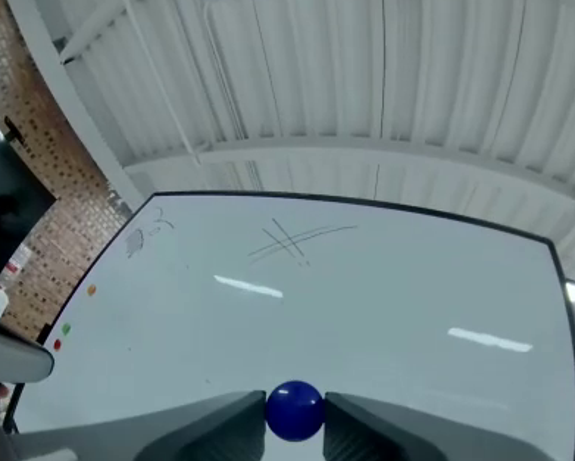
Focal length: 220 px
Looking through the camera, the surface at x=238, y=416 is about 6.5 cm away.
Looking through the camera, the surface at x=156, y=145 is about 248.7 cm away.
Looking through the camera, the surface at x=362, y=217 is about 47.9 cm away.
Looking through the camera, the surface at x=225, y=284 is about 41.1 cm away.
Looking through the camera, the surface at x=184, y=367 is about 29.8 cm away.
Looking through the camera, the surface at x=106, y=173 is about 245.3 cm away.
